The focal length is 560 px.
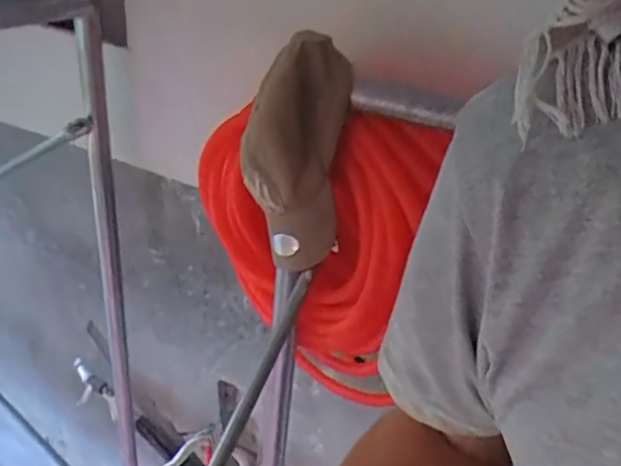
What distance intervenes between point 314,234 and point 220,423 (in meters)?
1.413

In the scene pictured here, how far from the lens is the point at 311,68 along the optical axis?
0.698 metres

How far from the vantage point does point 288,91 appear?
28.81 inches

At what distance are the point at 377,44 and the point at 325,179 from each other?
0.204 meters

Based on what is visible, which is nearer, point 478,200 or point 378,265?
point 478,200

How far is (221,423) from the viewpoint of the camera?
1957 millimetres

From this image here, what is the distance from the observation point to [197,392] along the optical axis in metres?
2.152

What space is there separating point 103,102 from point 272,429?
0.761 metres

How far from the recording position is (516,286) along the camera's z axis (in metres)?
0.232

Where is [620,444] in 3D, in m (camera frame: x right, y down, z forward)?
(0.112, 0.076, 0.203)

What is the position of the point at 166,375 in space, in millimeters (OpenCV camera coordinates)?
(-541, 537, 2111)

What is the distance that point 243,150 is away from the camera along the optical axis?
2.392ft

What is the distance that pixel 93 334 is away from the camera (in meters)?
2.348

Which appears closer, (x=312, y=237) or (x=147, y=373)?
(x=312, y=237)

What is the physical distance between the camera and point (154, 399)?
7.031 feet

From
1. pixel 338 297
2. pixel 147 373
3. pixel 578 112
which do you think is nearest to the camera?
pixel 578 112

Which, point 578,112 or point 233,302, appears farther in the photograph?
point 233,302

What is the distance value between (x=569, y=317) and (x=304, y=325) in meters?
0.684

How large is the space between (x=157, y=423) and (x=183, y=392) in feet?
0.567

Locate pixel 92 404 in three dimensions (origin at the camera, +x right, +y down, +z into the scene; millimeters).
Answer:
(-883, 695, 2264)

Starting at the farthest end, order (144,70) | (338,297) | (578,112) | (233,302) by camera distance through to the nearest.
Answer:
(233,302) > (338,297) > (144,70) > (578,112)

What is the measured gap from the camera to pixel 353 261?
0.784 m

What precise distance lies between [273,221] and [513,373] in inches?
20.52
